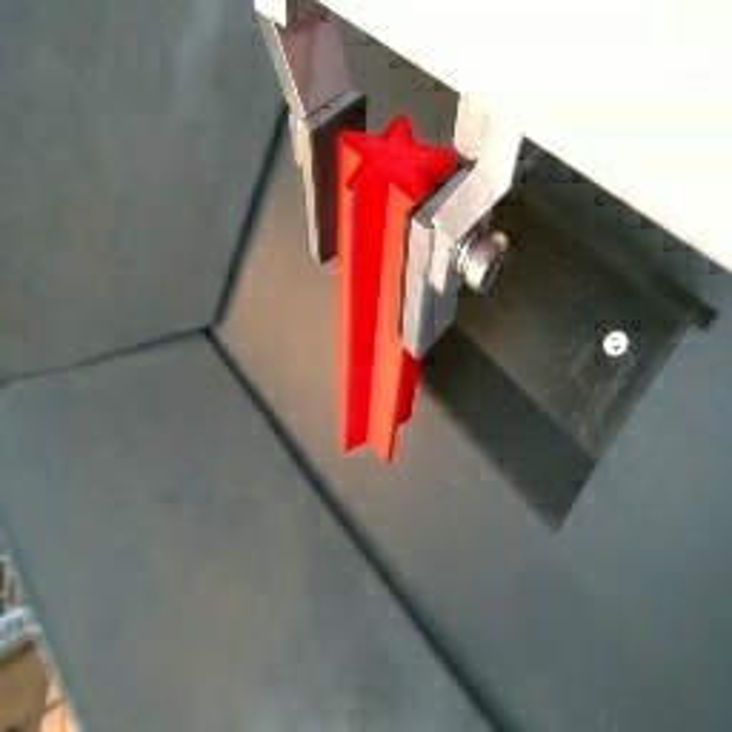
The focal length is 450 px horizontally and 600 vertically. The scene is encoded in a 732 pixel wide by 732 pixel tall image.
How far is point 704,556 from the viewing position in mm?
228

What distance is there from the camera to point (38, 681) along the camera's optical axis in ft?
8.274

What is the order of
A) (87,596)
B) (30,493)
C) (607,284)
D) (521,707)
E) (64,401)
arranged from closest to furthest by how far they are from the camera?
(607,284) → (521,707) → (87,596) → (30,493) → (64,401)

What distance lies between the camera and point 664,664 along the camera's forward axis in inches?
9.51

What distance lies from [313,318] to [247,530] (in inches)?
5.31

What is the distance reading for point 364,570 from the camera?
33.2 centimetres

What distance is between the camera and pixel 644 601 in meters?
0.244

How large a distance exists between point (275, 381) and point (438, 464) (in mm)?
153

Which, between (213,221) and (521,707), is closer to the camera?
(521,707)

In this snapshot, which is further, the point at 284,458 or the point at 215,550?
the point at 284,458

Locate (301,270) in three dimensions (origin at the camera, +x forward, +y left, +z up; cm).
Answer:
(35.7, 4.5, 5.7)

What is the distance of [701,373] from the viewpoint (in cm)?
22.2

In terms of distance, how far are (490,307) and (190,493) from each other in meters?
0.258

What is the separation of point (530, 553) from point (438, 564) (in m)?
0.064

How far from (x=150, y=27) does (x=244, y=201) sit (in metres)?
0.111

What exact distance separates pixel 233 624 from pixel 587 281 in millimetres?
290

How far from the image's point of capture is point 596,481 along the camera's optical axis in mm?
253

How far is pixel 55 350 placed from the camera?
1.356 ft

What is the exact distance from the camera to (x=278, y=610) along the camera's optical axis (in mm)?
325

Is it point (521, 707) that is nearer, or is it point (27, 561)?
point (521, 707)

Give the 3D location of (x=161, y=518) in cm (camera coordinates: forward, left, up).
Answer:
(35.6, 15.7, -9.2)

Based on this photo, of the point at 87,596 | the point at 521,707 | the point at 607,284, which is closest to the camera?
the point at 607,284

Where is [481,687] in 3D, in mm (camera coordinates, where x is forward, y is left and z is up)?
(303, -85, -165)
